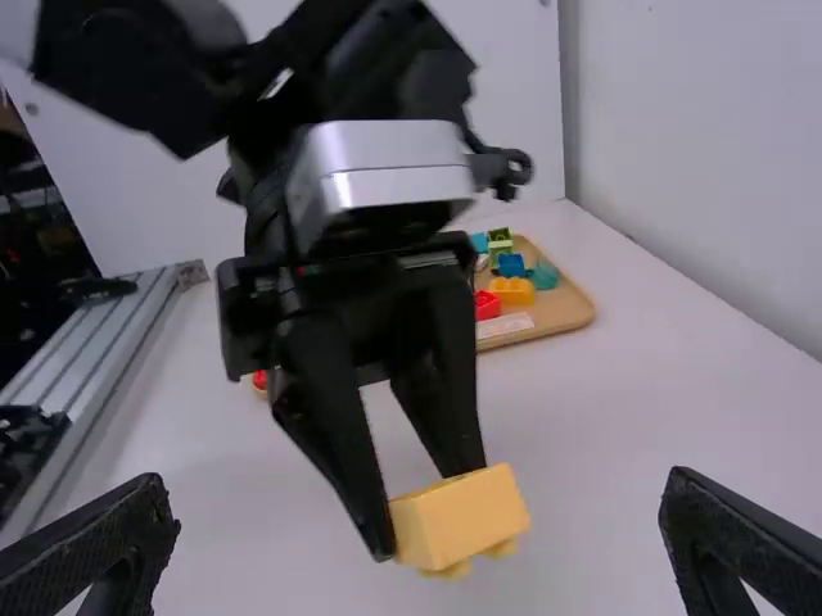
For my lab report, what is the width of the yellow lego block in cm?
2.1 centimeters

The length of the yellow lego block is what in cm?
4.1 centimeters

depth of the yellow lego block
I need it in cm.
13.9 centimeters

